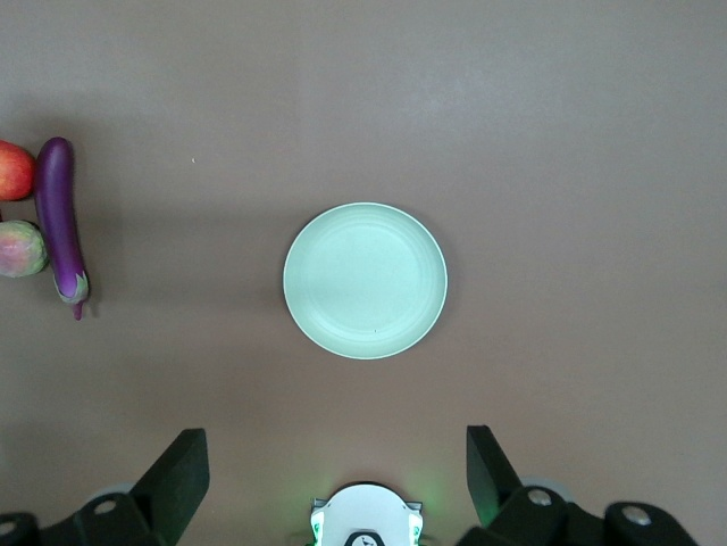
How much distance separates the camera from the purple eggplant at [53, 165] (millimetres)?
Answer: 564 mm.
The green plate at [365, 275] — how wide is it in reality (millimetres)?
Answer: 225 mm.
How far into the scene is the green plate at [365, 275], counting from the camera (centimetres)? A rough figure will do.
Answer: 62 cm.
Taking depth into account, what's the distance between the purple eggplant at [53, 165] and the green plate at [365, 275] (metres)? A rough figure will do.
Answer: 0.43 m.
